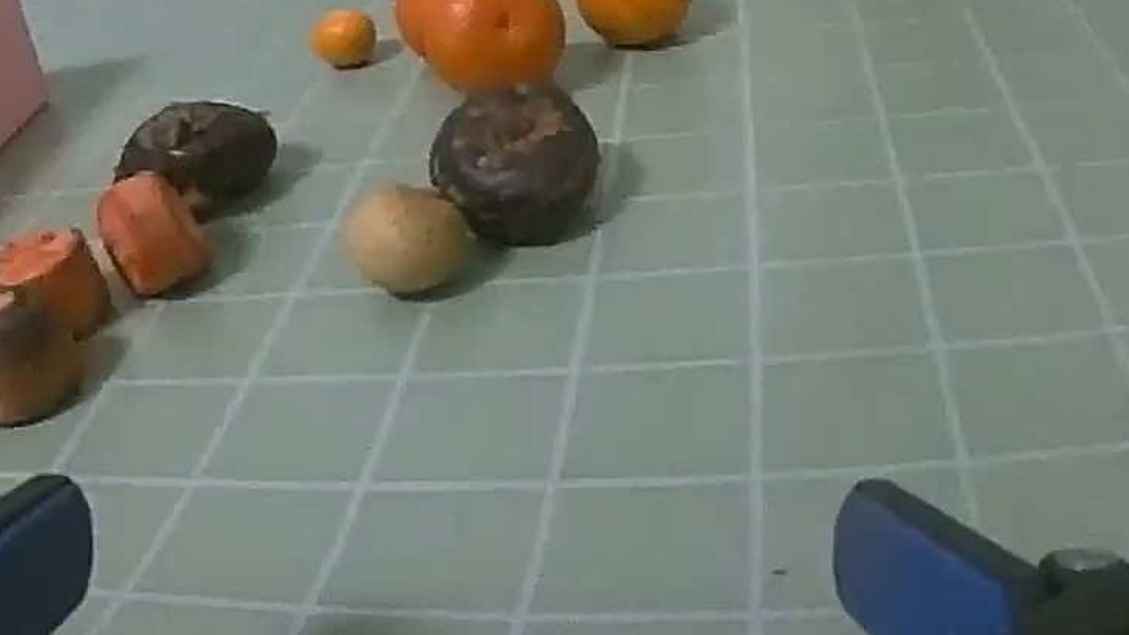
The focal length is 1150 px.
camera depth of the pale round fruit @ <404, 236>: 25.3 cm
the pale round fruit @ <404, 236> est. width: 2.8 cm
